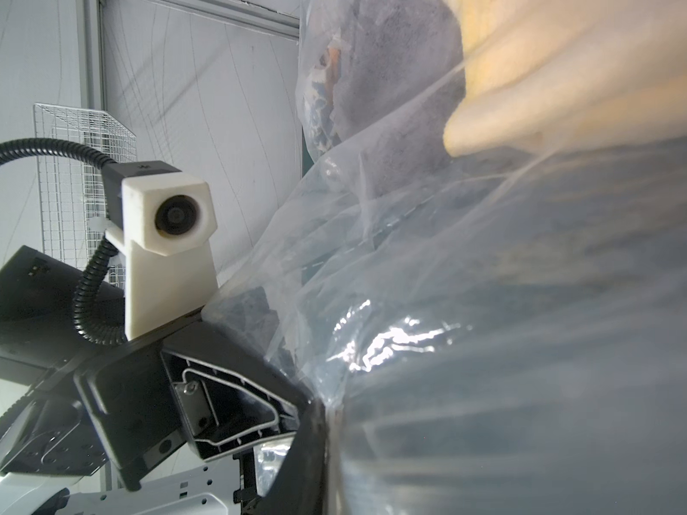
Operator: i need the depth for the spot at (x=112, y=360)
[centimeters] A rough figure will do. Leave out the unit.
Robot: 13
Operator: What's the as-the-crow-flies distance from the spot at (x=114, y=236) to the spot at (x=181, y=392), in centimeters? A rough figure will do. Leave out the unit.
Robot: 8
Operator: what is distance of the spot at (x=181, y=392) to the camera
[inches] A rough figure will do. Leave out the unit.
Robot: 5
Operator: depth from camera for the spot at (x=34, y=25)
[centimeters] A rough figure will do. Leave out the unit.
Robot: 50
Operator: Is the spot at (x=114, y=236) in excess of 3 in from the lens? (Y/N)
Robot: Y
